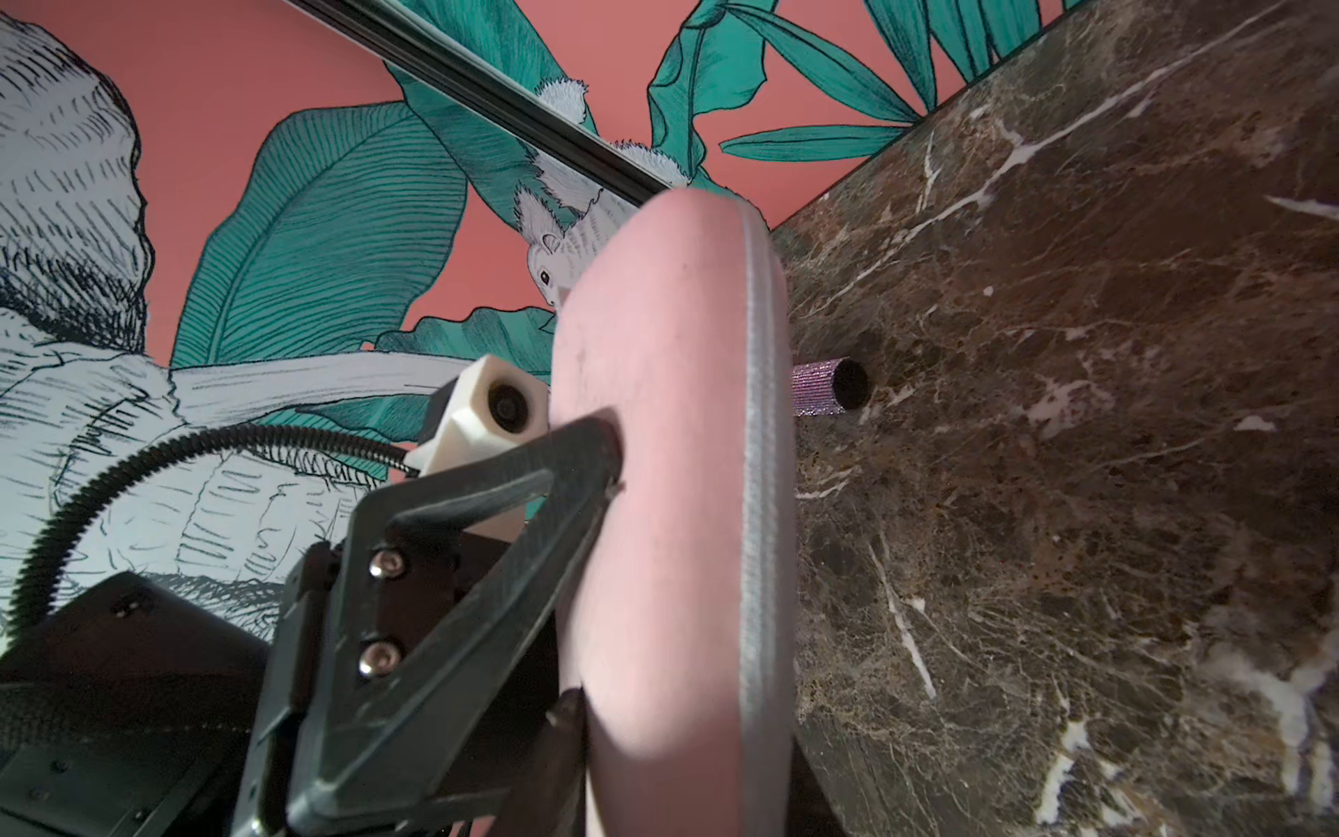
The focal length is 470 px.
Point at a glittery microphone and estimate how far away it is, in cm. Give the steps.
Position in the image: (830, 385)
Edge pixels: (826, 361), (834, 413)
Apparent size = √((834 − 826)² + (413 − 361)²) = 53 px
Actual size ≈ 3.5 cm
Distance from the camera = focal length × actual size ÷ apparent size = 470 × 3.5 ÷ 53 = 31.0 cm
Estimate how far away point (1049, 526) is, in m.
0.21
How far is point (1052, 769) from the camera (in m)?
0.18
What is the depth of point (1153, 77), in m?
0.23
